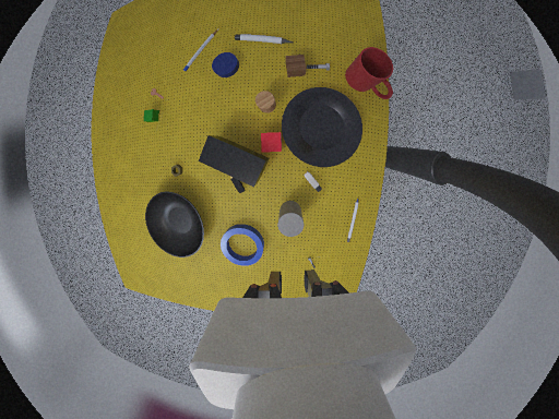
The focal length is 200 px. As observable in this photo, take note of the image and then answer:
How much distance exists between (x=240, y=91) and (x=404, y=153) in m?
0.504

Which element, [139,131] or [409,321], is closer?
[139,131]

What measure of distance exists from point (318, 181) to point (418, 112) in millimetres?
1231

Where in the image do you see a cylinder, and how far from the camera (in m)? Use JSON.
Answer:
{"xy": [290, 218], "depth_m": 0.367}

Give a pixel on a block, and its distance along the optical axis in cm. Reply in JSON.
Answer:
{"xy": [271, 142], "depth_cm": 36.5}

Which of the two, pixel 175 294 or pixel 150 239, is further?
pixel 175 294

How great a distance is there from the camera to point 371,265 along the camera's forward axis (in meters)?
1.405

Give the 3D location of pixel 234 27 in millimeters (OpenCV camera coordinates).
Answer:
(-106, -425, 310)

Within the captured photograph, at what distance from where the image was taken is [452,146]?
1059mm

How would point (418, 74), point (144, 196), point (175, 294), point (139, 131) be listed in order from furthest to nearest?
point (418, 74), point (175, 294), point (144, 196), point (139, 131)

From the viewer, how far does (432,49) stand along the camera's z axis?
2.664 feet

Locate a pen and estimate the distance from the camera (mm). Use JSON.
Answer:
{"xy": [353, 220], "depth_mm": 443}

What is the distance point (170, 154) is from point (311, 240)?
407 millimetres

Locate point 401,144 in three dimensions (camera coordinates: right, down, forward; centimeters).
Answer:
(82.3, -43.9, 110.0)

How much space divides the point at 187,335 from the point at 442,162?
2.688m

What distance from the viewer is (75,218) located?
142.6 cm

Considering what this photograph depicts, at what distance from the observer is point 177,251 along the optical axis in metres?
0.464

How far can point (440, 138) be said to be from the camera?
105.1 cm

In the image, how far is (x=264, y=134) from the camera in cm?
36.1

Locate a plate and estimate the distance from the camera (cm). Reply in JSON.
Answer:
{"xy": [322, 127], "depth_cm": 38.2}

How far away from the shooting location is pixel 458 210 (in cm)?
121.8

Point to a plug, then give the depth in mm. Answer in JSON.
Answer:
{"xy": [312, 181], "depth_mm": 415}
